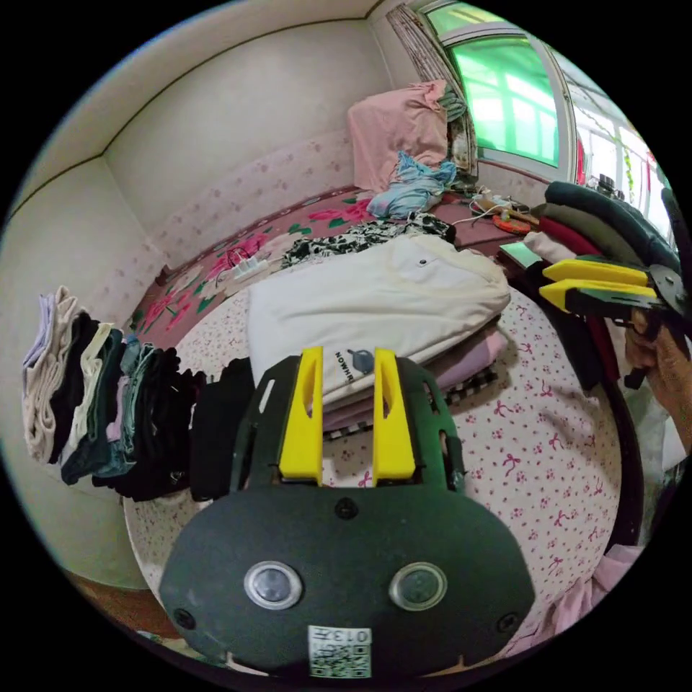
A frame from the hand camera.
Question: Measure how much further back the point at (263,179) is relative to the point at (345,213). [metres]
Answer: 0.297 metres.

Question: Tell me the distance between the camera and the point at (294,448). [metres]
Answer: 0.068 metres.

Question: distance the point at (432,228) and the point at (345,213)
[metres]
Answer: 0.751 metres.

